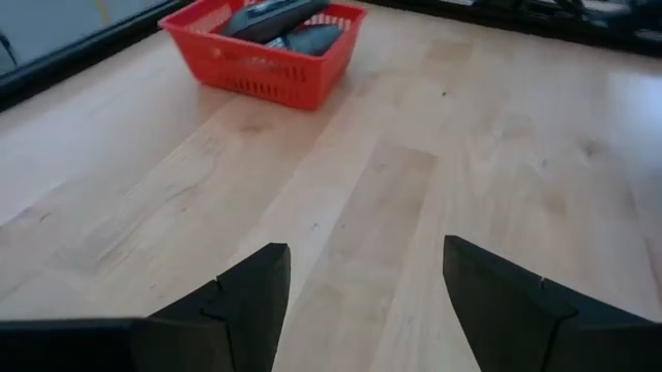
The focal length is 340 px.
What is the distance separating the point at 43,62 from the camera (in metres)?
0.308

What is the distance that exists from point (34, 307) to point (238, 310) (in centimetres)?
18.1

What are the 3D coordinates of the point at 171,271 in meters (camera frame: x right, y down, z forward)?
(-0.093, 0.047, 0.191)

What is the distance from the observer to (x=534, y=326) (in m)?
0.064

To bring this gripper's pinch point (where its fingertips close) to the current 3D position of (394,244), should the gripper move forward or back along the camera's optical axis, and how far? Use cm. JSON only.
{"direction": "forward", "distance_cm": 10.0}

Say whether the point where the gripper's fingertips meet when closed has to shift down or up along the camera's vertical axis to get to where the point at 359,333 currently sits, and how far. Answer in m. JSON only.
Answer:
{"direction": "down", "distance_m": 0.055}

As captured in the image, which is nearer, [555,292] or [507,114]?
[555,292]

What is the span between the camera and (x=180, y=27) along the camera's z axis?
0.971 feet

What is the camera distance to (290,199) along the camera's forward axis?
0.230m

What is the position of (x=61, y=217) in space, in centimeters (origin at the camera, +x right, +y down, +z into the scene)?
(-17.5, 1.8, 21.2)

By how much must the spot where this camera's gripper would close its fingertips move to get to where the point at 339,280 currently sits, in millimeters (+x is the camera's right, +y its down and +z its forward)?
(-7, 33, 82)

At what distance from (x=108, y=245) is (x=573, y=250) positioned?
0.949 feet

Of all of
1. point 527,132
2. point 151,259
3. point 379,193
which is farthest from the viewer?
point 527,132

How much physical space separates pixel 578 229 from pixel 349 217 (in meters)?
0.155

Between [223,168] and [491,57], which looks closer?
[223,168]

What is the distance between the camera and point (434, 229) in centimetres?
21.8

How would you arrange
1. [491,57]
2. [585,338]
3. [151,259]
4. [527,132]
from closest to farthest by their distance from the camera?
[585,338] < [151,259] < [527,132] < [491,57]

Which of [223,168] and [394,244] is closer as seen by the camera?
[394,244]

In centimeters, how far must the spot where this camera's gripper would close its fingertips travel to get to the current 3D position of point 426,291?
9.8

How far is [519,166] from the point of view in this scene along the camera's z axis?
262mm

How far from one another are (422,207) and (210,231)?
0.461ft

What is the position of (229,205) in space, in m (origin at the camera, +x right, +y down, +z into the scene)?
(-0.070, 0.010, 0.225)

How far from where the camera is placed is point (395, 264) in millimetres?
200

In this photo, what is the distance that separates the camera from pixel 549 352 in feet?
0.198

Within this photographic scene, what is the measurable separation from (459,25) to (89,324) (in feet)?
1.678

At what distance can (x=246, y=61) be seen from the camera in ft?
0.898

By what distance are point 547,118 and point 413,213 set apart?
18.6cm
